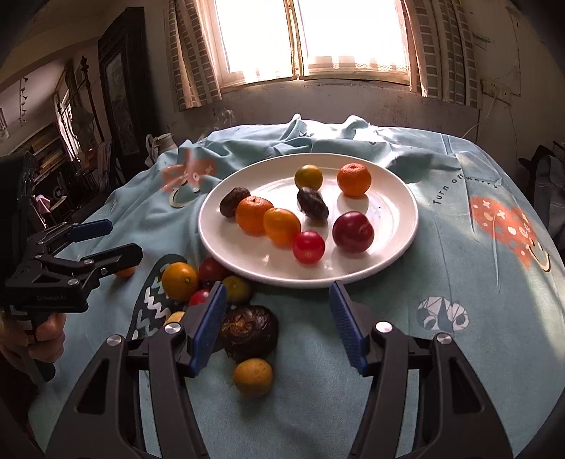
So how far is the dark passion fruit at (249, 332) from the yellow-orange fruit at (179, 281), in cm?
I'd say 8.3 centimetres.
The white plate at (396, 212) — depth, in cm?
Its depth is about 22.7 centimetres.
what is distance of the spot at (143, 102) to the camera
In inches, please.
About 44.7 inches.
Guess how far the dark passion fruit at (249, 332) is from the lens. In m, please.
Approximately 0.137 metres.
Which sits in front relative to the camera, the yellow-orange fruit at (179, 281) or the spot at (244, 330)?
The spot at (244, 330), by the look of it.
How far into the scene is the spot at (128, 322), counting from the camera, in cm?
Approximately 17.5 centimetres.
